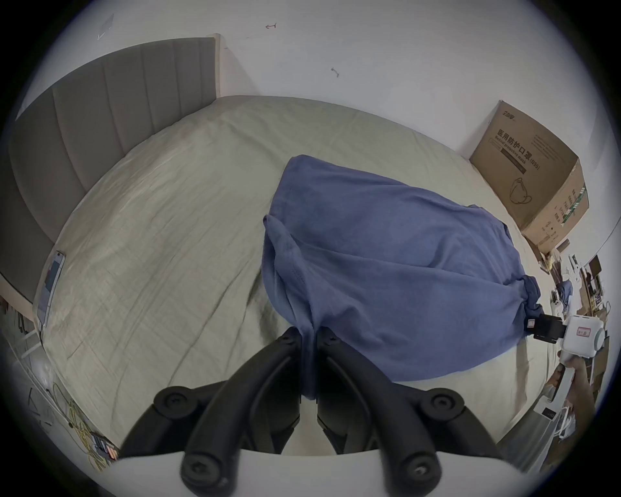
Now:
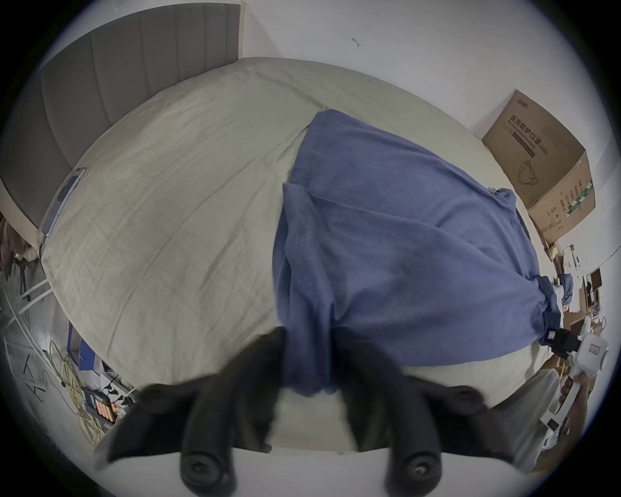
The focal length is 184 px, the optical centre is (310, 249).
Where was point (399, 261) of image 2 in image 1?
hidden
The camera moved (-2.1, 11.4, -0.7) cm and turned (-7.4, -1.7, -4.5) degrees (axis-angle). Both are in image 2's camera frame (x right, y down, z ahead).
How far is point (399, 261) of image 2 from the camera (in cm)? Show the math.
Same point in image 1: hidden, so can't triangulate
Depth ~ 16.6 cm
